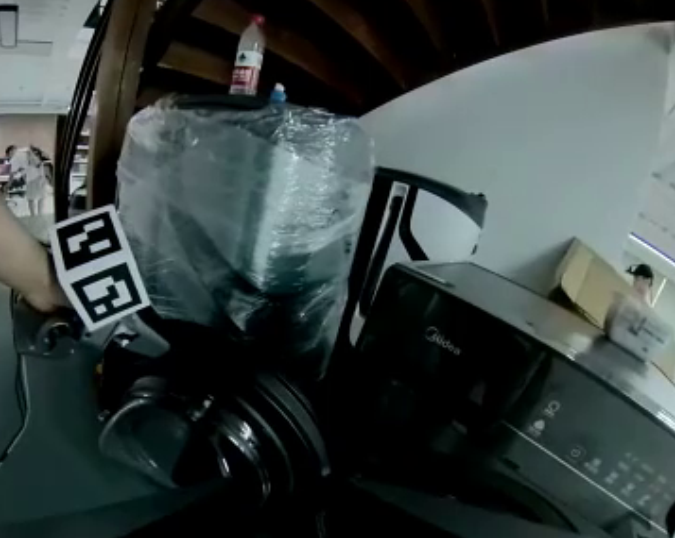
Could you estimate how far pixel (278, 293) is from the camera? Answer: 65.6 centimetres
At what distance from the camera does pixel (380, 108) appear? Answer: 175.7 centimetres
Answer this for the image: pixel (326, 308) closer to the camera than pixel (212, 261)? Yes or no? Answer: No
Tell me how far into the scene pixel (536, 321) sits, measured from the camera. Answer: 33.6 centimetres
What's farther from the viewpoint: pixel (311, 248) or pixel (333, 299)? Answer: Pixel (333, 299)
